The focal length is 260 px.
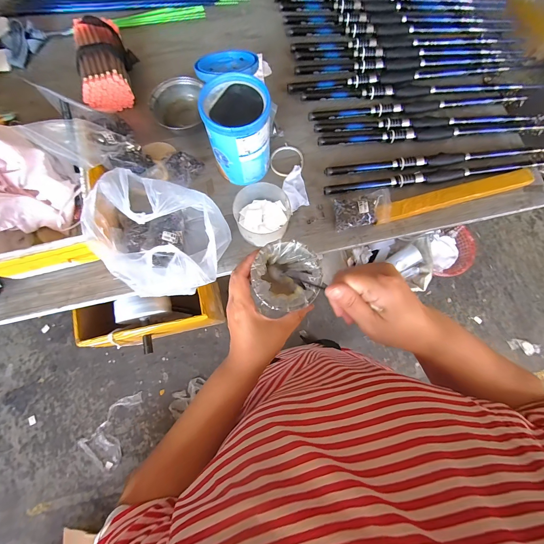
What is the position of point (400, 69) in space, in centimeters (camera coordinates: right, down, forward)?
(33.8, -53.1, 69.6)

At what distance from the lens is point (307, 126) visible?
0.653m

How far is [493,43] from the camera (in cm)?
73.5

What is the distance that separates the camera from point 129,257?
507mm

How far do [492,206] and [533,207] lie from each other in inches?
3.96

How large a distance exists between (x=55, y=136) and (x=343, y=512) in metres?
0.717

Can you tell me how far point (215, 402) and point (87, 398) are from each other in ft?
4.179

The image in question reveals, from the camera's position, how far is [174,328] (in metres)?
1.026

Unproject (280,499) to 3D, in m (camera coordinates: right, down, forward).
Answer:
(0.006, 0.154, 0.179)

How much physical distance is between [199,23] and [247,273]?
33.65 inches

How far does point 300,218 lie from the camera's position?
603 millimetres

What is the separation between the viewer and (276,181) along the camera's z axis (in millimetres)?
622

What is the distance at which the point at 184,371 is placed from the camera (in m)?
1.276

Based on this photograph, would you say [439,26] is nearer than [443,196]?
No

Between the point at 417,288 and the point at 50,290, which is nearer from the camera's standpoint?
the point at 50,290

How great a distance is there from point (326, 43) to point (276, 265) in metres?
0.743

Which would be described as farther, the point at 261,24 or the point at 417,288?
the point at 417,288

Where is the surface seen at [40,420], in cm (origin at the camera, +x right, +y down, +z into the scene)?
(-103.1, 66.1, 118.1)

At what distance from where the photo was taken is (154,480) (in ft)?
0.955

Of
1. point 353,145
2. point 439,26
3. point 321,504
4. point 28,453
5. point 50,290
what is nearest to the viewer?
point 321,504

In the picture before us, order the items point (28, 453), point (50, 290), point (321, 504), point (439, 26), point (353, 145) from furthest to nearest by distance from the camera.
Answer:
point (28, 453), point (439, 26), point (353, 145), point (50, 290), point (321, 504)

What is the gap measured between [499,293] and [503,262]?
183mm

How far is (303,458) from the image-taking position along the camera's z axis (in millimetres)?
194
